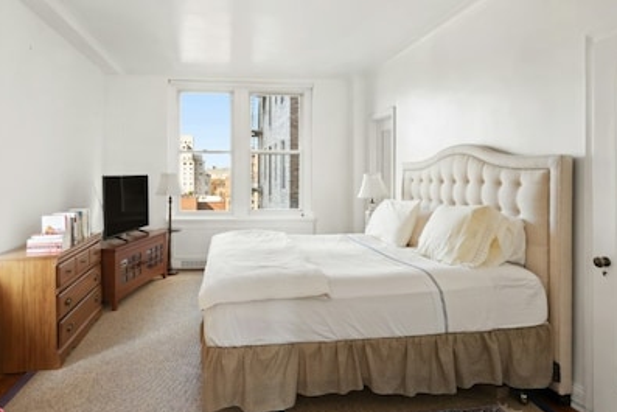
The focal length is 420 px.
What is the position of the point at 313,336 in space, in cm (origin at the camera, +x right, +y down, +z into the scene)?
(1, 68, 227)

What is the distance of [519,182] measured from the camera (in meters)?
2.76

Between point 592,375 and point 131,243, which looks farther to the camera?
point 131,243

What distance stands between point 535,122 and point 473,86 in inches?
28.1

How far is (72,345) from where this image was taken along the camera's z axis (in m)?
2.95

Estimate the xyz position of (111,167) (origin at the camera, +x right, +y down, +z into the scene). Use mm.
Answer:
(-2628, -516, 5263)

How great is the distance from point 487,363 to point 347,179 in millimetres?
3602

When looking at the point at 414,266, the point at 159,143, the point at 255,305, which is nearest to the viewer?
the point at 255,305

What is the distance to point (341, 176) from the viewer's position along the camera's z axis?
5.84 meters

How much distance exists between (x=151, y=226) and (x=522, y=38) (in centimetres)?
460

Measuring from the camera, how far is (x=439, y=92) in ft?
12.5

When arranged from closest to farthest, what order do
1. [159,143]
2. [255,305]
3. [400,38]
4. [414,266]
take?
1. [255,305]
2. [414,266]
3. [400,38]
4. [159,143]

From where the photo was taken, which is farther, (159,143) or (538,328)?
(159,143)

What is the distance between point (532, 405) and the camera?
2568mm

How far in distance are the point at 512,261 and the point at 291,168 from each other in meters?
3.66

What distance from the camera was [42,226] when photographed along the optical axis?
3052mm

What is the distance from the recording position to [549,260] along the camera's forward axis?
8.38 ft

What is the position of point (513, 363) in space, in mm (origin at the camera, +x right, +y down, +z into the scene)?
(1102, 852, 2503)

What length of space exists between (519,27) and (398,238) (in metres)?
1.69

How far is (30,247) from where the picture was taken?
8.87ft

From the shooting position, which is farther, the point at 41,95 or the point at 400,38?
the point at 400,38

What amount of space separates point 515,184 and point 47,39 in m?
3.82

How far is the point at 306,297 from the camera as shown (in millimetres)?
2264
